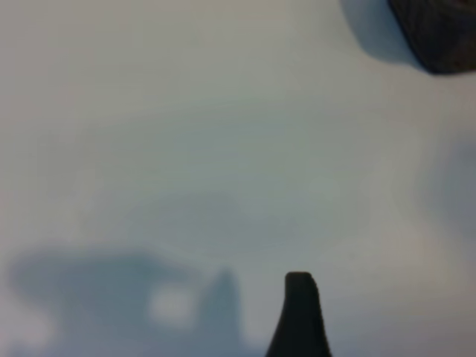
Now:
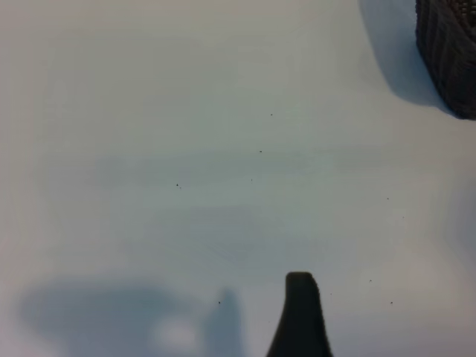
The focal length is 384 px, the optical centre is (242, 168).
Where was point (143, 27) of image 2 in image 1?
out of view
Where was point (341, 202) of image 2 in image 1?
[322, 176]
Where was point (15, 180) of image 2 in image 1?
out of view
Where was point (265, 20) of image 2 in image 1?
out of view
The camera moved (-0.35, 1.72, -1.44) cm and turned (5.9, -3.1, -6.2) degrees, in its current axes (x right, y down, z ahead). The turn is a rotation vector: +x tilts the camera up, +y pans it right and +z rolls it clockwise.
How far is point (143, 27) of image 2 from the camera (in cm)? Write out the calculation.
Match in image 1: out of view, so can't triangulate
Depth by eye: about 42.0 cm
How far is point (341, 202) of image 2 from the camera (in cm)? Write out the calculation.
Match in image 1: (322, 176)
Lens distortion: small
Without the rotation = (322, 176) rotated by (-5.9, 3.1, 6.2) degrees = (341, 226)
Disparity in y = 226 - 202 = 24 px
Pixels from centre = 226 - 168 = 58 px
Depth = (focal length * move down - pixels from centre * move ahead) / disparity = (384 * 1.72 - 58 * (-1.44)) / 24 = (660.48 - (-83.52)) / 24 = 744 / 24 = 31.0 cm
